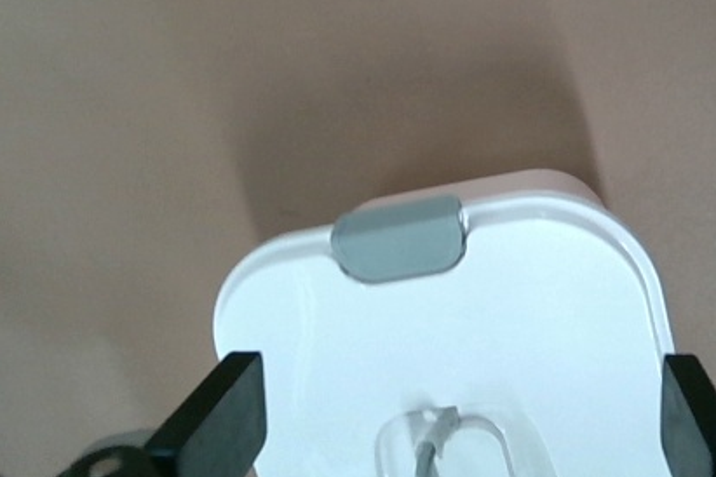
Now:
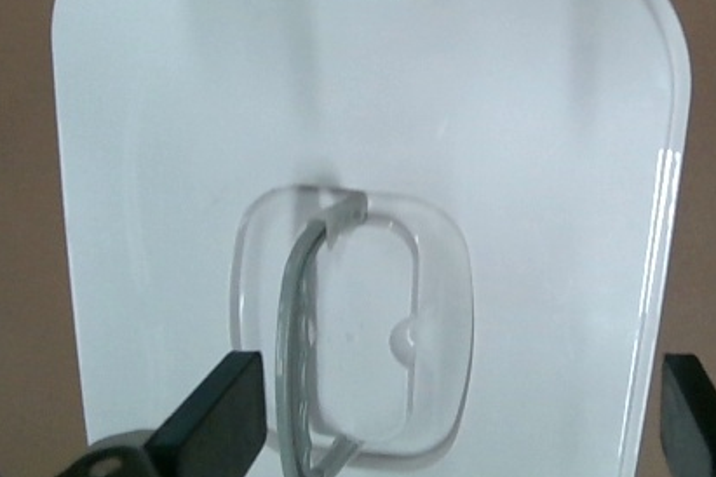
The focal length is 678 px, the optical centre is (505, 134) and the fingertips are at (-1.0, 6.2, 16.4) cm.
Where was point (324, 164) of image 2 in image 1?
[421, 394]
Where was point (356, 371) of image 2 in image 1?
out of view
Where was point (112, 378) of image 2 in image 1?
out of view
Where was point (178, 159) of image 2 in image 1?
[321, 413]
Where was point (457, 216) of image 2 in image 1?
[522, 407]
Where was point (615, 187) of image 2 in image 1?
[627, 366]
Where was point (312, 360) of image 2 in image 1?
out of view
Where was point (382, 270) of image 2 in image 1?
[481, 456]
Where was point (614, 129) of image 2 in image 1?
[613, 330]
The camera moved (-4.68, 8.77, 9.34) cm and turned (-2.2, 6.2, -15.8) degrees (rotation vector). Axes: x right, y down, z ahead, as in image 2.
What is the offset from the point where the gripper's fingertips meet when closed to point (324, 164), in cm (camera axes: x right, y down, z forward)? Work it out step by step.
Match in image 1: (421, 394)
Lens distortion: small
With the camera's turn undone = (421, 394) rotated by (2.2, -6.2, 15.8) degrees = (282, 328)
Parallax in y = 328 - 164 = 164 px
Pixels from centre = 328 - 134 = 194 px
Depth = (focal length * move down - pixels from centre * move ahead) / parallax = (678 * 8.77 - 194 * 9.34) / 164 = (5946.06 - 1811.96) / 164 = 4134.1 / 164 = 25.2 cm
Right of the camera = (x - centre x) * depth / focal length = (324 - 505) * 25.2 / 678 = -6.7 cm
Down from the camera = (y - centre y) * depth / focal length = (164 - 134) * 25.2 / 678 = 1.1 cm
From the fingertips = (right, down, depth) - fingertips = (-6.7, 1.1, 25.2) - (-1.0, 6.2, 16.4) = (-5.7, -5.1, 8.8) cm
If I closed now, would that point be between the fingertips? no
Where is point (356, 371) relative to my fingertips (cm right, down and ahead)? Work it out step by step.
Match in image 1: out of view, so can't triangulate
Estimated depth ~ 27.4 cm
Right of the camera = (x - centre x) * depth / focal length = (356 - 505) * 27.4 / 678 = -6.0 cm
Down from the camera = (y - centre y) * depth / focal length = (371 - 134) * 27.4 / 678 = 9.6 cm
From the fingertips = (right, down, depth) - fingertips = (-6.0, 9.6, 27.4) - (-1.0, 6.2, 16.4) = (-5.0, 3.4, 11.0) cm
If I closed now, would that point be between the fingertips? no
